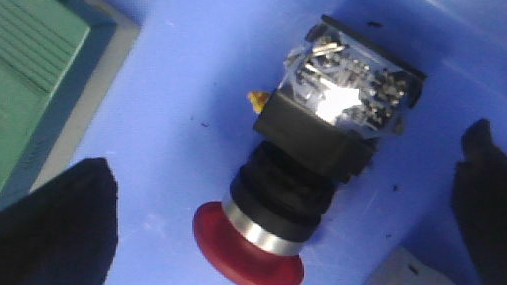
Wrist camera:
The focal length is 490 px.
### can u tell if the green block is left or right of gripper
Left

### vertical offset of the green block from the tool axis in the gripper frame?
Up by 3.2 cm

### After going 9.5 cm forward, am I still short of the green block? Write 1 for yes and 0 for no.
0

